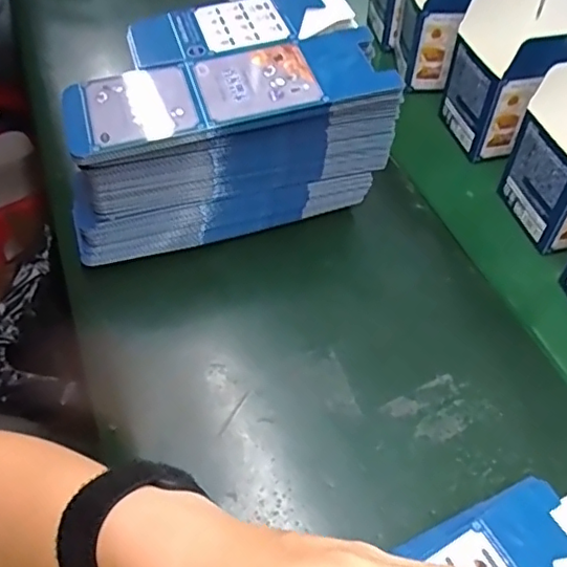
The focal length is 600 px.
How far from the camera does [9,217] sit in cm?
135.7

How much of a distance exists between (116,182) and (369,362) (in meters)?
0.23

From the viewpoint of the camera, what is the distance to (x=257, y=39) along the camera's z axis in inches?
18.32

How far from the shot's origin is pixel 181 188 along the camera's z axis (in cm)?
45.9

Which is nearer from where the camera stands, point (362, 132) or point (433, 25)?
point (362, 132)

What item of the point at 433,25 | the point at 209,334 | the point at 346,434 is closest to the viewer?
the point at 346,434

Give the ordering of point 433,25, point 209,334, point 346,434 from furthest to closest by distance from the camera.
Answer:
1. point 433,25
2. point 209,334
3. point 346,434

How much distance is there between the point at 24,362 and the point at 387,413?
44.9 centimetres

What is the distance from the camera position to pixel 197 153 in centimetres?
43.5

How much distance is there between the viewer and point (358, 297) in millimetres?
479

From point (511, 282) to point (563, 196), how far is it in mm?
75

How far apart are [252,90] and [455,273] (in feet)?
0.70

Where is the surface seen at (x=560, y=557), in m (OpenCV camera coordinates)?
(0.155, 0.153, 0.344)

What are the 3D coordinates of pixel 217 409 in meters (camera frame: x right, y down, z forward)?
(-0.046, 0.088, 0.421)

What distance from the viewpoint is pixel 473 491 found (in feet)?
1.26

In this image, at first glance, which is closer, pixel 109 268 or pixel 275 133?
pixel 275 133

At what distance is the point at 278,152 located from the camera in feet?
1.49

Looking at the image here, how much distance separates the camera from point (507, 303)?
46.9 centimetres

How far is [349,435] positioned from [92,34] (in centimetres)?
62.9

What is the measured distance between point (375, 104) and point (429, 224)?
122 millimetres

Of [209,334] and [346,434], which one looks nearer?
[346,434]

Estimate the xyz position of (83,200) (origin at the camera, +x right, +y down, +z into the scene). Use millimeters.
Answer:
(-160, -66, 477)

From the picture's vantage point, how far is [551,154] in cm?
46.4
